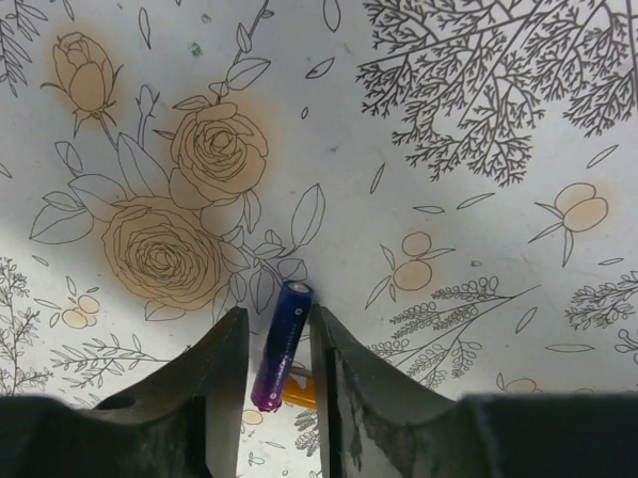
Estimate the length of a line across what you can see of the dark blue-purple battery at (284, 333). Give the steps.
True span ~ 4.4 cm
Opposite edges: (262, 409), (300, 282)
Apparent span = sqrt((300 - 262)**2 + (409 - 282)**2) = 133 px
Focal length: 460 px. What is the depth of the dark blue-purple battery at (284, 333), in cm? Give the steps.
Depth = focal length * true span / apparent span = 460 * 4.4 / 133 = 15.2 cm
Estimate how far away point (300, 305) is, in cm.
14.3
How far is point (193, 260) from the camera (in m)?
0.146
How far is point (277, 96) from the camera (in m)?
0.116
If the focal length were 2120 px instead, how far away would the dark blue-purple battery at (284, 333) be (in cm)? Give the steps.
Depth = focal length * true span / apparent span = 2120 * 4.4 / 133 = 70.1 cm
